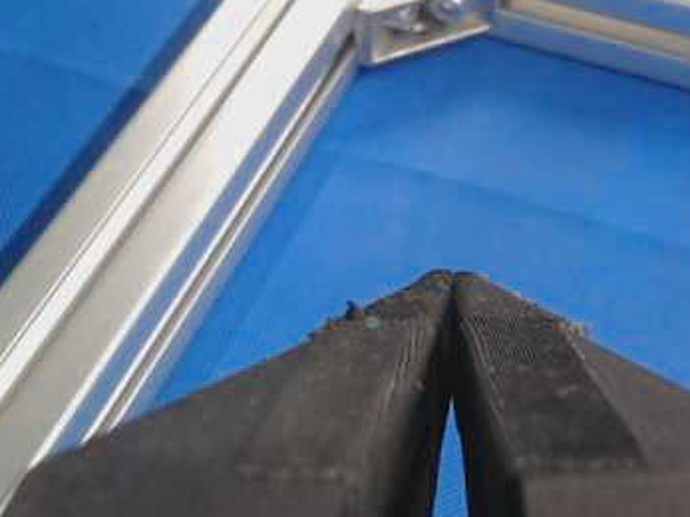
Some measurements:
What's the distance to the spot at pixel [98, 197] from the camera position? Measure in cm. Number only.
27
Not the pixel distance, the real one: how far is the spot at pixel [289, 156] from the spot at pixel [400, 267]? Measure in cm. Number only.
4
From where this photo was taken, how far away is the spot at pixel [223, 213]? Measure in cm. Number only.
28
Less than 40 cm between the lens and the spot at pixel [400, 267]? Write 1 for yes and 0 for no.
1
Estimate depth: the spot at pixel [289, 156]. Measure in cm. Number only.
31
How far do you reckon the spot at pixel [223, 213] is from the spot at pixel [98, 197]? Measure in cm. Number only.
3
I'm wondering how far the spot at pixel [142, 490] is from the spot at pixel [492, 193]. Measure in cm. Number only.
24
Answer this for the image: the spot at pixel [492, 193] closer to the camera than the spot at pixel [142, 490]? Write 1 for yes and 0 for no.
0
